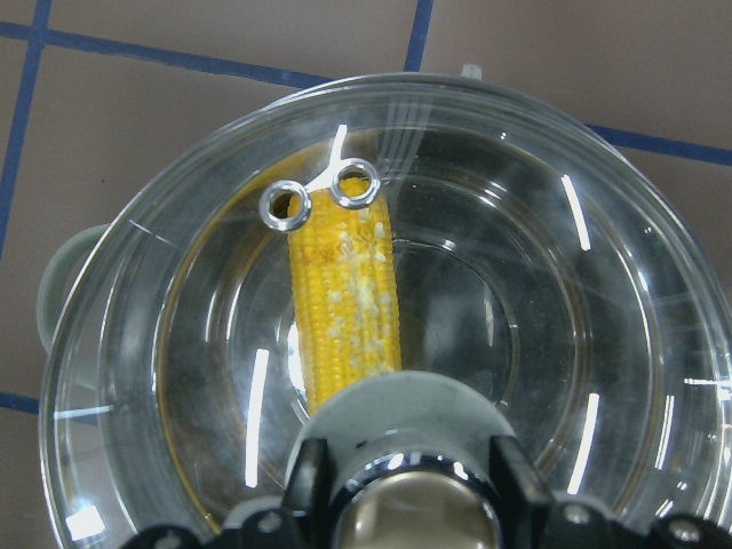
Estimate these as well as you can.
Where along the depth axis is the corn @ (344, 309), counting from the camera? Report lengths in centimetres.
around 24.2cm
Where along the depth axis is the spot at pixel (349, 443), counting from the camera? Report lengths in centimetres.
around 14.7cm
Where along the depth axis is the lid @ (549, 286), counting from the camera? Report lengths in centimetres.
around 26.2cm
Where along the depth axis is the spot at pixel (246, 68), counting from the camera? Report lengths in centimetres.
around 33.9cm
